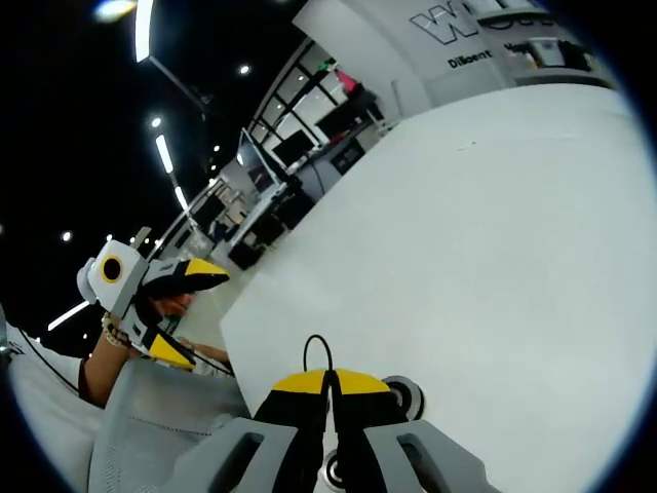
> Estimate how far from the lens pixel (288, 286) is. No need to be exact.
About 40 cm.
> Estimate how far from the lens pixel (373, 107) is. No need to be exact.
About 191 cm.
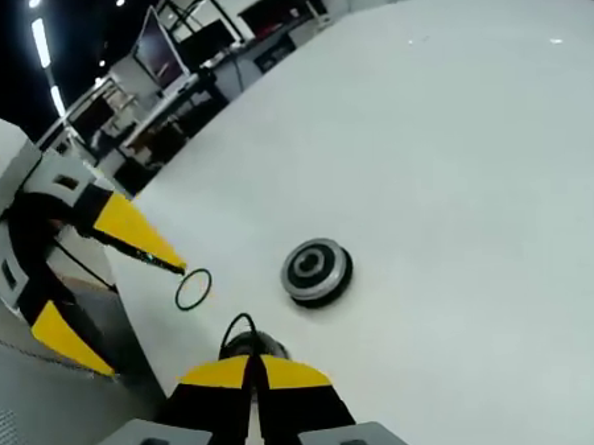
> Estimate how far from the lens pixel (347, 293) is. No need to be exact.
About 16 cm.
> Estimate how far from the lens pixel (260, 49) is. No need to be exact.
About 185 cm.
